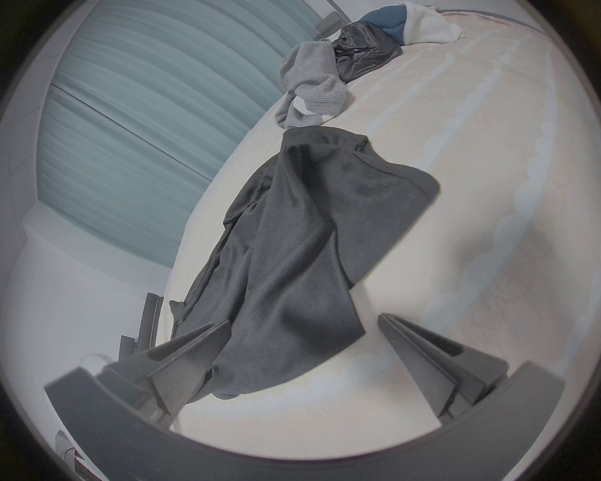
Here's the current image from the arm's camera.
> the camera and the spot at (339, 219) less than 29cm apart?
Yes
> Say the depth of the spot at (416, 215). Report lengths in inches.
3.5in
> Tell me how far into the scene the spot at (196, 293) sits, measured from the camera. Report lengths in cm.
27.7cm
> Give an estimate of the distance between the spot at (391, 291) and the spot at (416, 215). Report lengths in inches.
1.9in
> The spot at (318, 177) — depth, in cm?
14.7cm
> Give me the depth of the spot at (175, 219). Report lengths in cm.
151.4cm
